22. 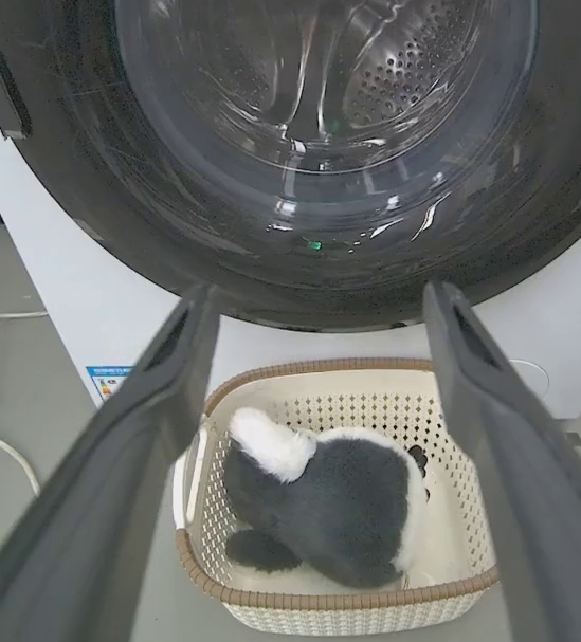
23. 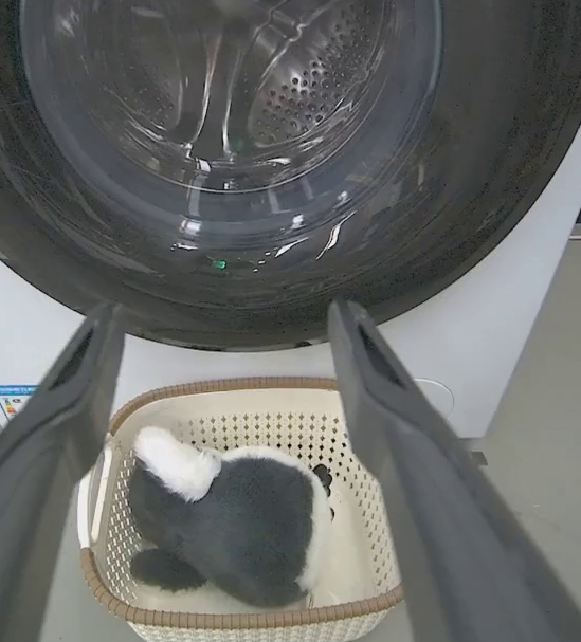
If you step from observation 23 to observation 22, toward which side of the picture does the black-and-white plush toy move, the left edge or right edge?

right edge

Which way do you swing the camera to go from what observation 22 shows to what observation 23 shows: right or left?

right

